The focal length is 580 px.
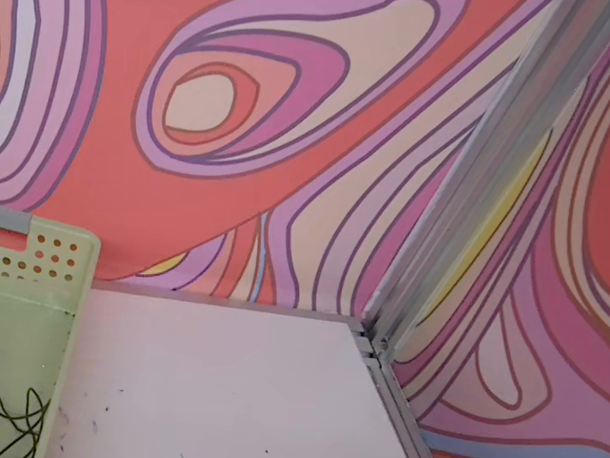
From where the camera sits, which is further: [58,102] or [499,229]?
[499,229]

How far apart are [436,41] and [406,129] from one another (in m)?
0.072

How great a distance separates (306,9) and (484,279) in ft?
0.923

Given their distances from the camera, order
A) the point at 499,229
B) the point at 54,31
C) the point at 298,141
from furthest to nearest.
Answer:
1. the point at 499,229
2. the point at 298,141
3. the point at 54,31

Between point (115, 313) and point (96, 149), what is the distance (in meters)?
0.148

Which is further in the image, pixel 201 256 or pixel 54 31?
pixel 201 256

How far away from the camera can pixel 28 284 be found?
1.592 feet

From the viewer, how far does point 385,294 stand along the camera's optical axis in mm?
697

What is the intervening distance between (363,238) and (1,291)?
1.228 ft

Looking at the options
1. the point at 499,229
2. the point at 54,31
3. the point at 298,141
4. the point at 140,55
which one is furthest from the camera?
the point at 499,229

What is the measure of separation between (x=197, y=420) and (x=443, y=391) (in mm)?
266

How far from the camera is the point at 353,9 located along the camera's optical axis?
1.747ft

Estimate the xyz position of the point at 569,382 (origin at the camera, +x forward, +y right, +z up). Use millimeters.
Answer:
(521, 184, -113)

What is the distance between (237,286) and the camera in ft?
2.133

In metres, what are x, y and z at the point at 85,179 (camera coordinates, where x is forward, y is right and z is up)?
(0.533, -0.208, 0.048)

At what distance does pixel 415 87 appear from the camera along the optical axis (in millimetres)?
584

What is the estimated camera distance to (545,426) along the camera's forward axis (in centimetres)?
52.8

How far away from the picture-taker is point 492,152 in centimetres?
60.5

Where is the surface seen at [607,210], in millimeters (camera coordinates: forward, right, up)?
(529, 202, 6)

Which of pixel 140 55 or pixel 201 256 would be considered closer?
pixel 140 55

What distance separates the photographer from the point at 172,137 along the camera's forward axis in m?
0.540

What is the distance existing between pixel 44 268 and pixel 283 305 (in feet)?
0.941

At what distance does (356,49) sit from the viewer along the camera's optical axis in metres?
0.550
